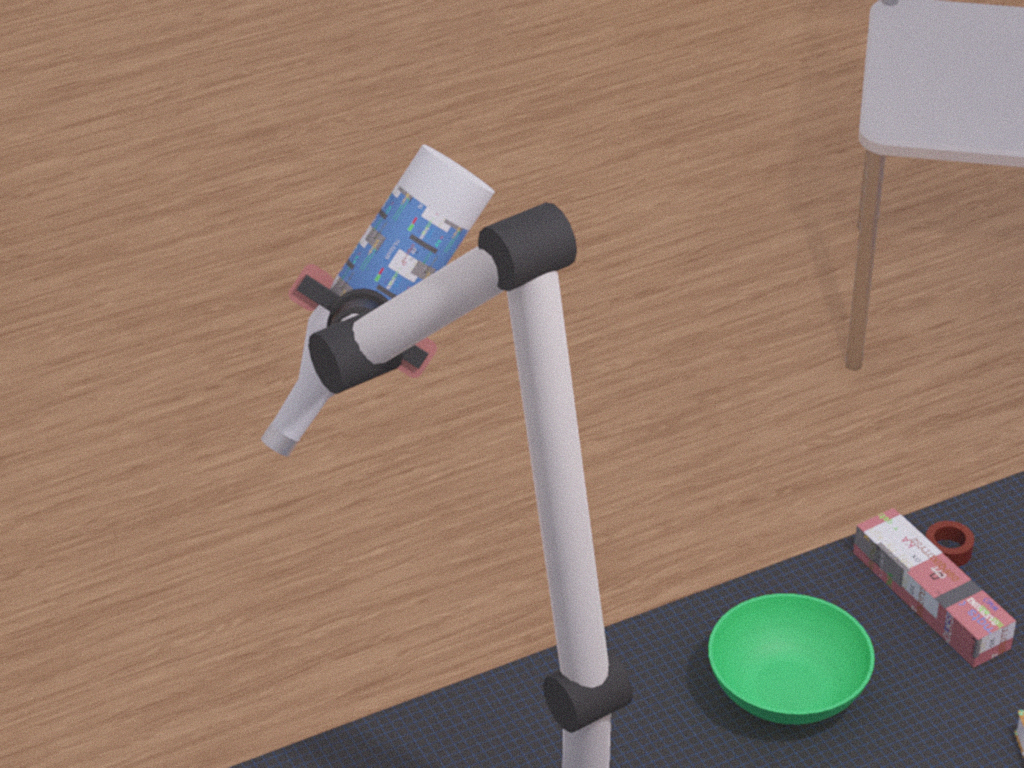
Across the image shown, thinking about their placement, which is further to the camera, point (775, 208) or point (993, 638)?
point (775, 208)

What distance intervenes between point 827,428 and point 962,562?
5.011 ft

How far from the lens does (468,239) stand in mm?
4466

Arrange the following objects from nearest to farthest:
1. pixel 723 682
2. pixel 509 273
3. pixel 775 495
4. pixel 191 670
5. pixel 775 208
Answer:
pixel 509 273, pixel 723 682, pixel 191 670, pixel 775 495, pixel 775 208

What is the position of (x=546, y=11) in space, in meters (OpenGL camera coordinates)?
(0.067, 0.728, -5.026)

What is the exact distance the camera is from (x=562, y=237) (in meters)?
1.96

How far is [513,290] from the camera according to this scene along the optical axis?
198.0 centimetres

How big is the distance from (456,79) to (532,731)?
8.554 ft

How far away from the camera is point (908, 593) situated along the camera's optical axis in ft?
8.26

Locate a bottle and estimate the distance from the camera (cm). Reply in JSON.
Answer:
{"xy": [390, 264], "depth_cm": 225.2}

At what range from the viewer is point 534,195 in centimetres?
456.4

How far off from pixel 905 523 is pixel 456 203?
2.017 feet

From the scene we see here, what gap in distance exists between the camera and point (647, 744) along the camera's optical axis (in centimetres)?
238.8

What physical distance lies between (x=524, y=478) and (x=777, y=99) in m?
1.15

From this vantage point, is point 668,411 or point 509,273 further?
point 668,411

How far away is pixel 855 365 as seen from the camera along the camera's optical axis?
4.19 metres

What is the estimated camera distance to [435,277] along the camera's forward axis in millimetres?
2004

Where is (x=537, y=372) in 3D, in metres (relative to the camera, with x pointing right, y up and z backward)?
(0.020, 0.009, -2.009)
